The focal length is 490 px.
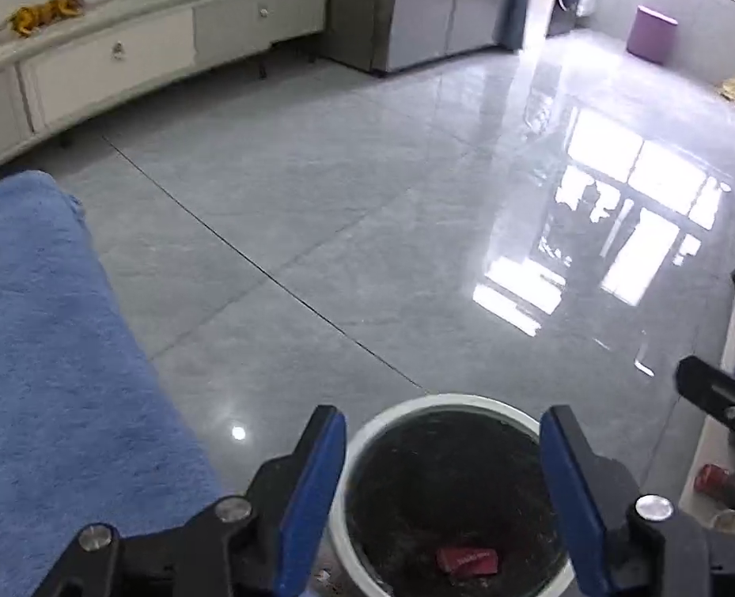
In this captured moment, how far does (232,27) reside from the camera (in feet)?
4.859

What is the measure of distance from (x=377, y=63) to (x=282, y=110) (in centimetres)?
46.2

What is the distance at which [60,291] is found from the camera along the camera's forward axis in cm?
29.8

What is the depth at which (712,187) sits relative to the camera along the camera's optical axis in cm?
147.0

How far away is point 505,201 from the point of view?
4.082 ft

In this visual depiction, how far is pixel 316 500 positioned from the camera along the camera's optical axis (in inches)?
3.58

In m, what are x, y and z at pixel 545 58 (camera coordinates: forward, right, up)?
(2.281, 0.930, 1.319)

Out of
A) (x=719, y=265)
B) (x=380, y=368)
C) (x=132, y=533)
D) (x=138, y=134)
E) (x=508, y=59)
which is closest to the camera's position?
(x=132, y=533)

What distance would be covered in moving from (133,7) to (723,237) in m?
2.019

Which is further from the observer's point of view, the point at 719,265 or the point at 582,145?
the point at 582,145

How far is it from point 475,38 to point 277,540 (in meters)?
2.393

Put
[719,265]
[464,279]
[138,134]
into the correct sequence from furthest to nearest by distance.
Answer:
[138,134] > [719,265] > [464,279]

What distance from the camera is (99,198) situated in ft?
3.829

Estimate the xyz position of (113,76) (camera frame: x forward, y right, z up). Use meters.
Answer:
(1.265, -0.827, 0.677)

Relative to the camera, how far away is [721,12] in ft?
7.527

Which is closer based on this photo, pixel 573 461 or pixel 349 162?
pixel 573 461

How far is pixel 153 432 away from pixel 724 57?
12.762 feet

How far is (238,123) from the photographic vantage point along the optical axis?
1.469m

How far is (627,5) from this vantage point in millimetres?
2759

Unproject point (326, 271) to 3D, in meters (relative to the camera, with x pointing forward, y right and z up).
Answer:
(1.021, -0.087, 0.056)

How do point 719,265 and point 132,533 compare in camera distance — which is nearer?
point 132,533

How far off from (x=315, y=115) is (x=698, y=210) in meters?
1.330

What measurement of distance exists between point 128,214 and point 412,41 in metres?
1.270
